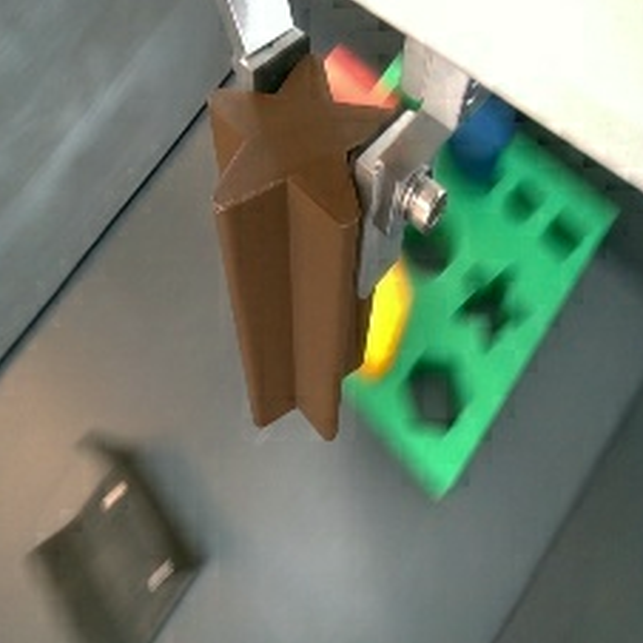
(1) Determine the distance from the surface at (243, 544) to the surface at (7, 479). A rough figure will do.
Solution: 26 centimetres
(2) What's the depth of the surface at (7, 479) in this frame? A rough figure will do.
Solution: 45 centimetres
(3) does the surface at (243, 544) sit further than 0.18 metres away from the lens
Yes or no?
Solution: Yes
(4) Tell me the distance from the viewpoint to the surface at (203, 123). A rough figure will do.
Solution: 53 centimetres
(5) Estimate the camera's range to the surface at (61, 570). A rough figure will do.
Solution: 40 centimetres
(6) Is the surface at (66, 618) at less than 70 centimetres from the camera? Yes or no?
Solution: Yes
